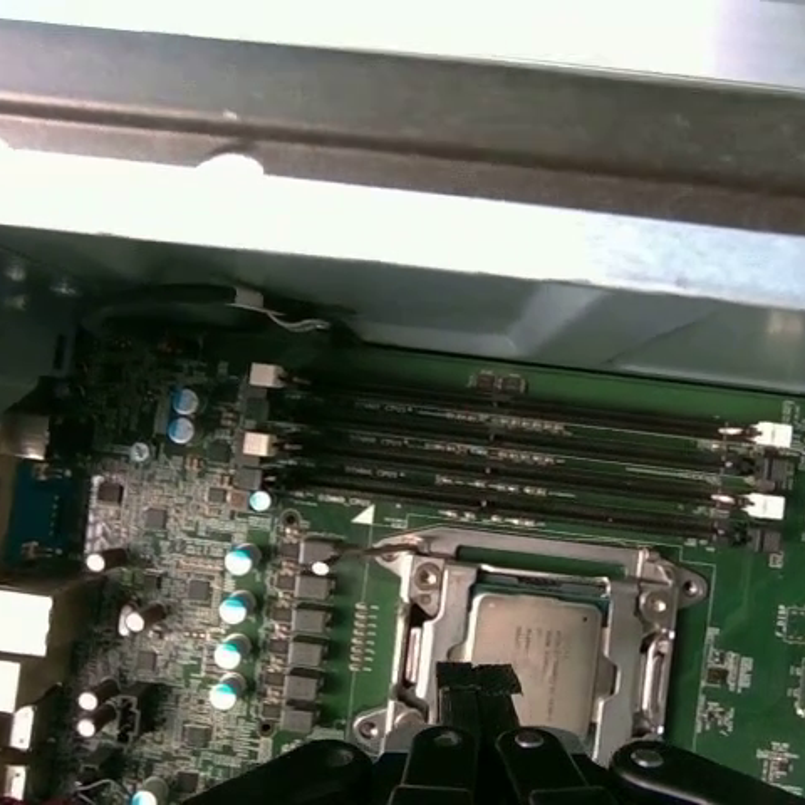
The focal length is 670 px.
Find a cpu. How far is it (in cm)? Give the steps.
Position in the image: (537, 646)
Endpoints: (464, 647), (595, 672)
Size in the image = √((595 - 464)² + (672 - 647)²) = 133 px
Real size ≈ 4.1 cm
Distance from the camera = focal length × real size / size in the image = 670 × 4.1 / 133 = 20.7 cm
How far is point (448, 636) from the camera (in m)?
0.20
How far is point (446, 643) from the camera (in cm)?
19.9
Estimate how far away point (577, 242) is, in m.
0.06
